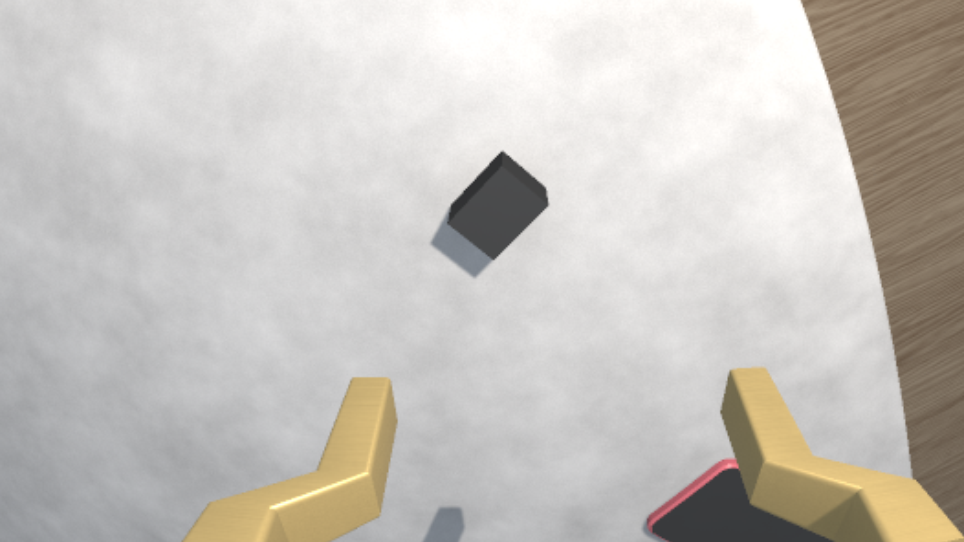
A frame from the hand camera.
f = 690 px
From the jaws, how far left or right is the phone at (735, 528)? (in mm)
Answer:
138 millimetres to the right to line up with the phone at (735, 528).
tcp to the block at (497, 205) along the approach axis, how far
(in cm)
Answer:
I'd say 15.3 centimetres.
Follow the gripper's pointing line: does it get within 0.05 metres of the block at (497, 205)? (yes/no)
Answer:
yes
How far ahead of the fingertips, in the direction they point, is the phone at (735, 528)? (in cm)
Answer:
15.3 centimetres ahead.
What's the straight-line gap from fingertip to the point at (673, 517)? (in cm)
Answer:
Approximately 30.4 centimetres.
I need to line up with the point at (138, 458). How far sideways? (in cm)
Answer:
Should be 25.8 centimetres to the left.
